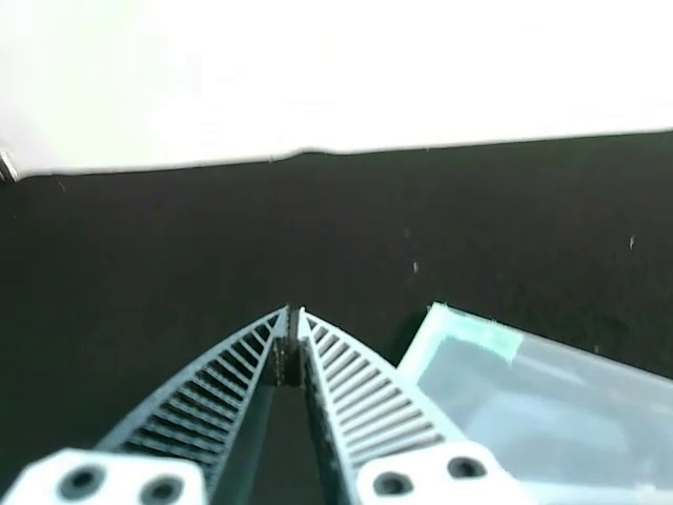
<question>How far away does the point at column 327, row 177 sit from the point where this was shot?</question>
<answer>Somewhere near 0.454 meters.</answer>
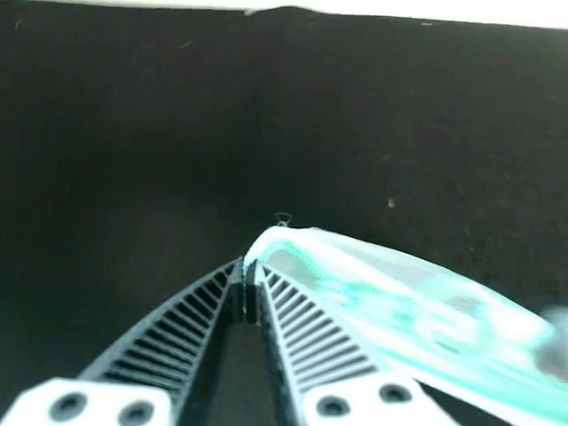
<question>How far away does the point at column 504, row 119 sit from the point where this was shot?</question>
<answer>Somewhere near 0.332 meters.</answer>
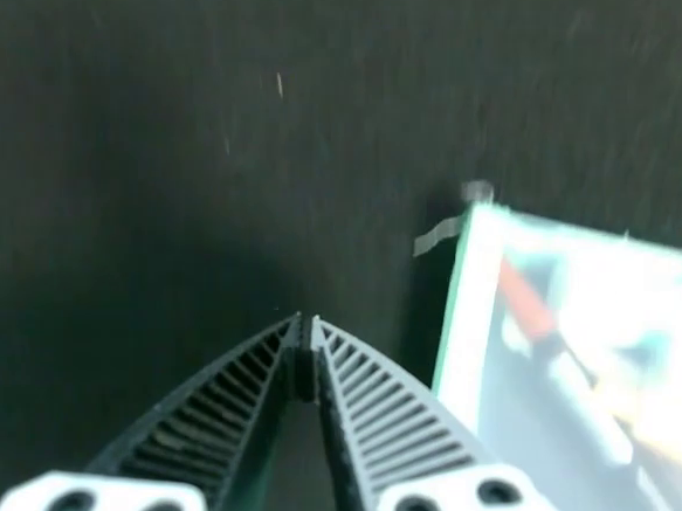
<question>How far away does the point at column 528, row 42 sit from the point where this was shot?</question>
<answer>Somewhere near 0.182 meters.</answer>
